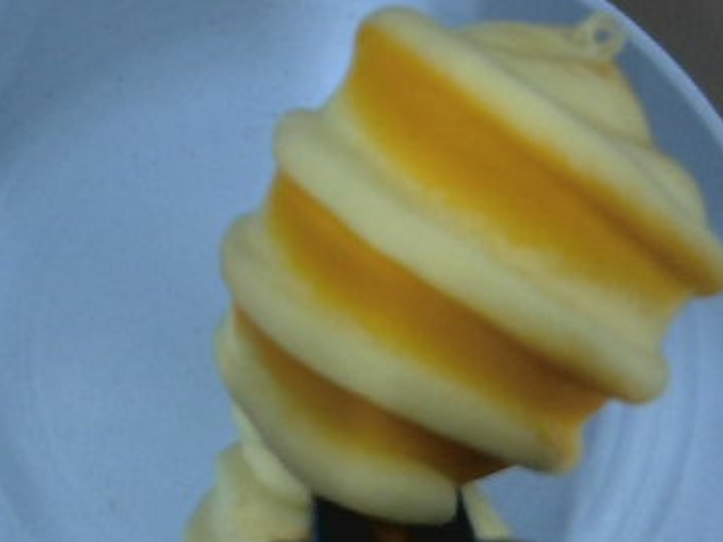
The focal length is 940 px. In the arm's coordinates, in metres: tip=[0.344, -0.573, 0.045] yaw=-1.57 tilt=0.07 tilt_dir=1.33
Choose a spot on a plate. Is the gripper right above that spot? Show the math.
Plate: pixel (9, 421)
Going straight down, the gripper lands at: (378, 399)
Error right in the picture: about -0.083 m
Error up in the picture: about -0.004 m
Picture right, in the arm's axes = (cos(yaw), sin(yaw)) = (cos(-1.57), sin(-1.57)) = (0.001, -1.000)
Picture up, in the arm's axes = (-sin(yaw), cos(yaw)) = (1.000, 0.001)
Move = error right * picture right + error up * picture up = -0.083 * (0.001, -1.000) + (-0.004) * (1.000, 0.001) = (-0.004, 0.083) m
Target = tip + move = (0.344, -0.573) + (-0.004, 0.083) = (0.340, -0.490) m
Length of the move = sqrt((-0.004)^2 + 0.083^2) = 0.083 m
Lined up (within 0.02 m)? 0.083 >= 0.02, so no
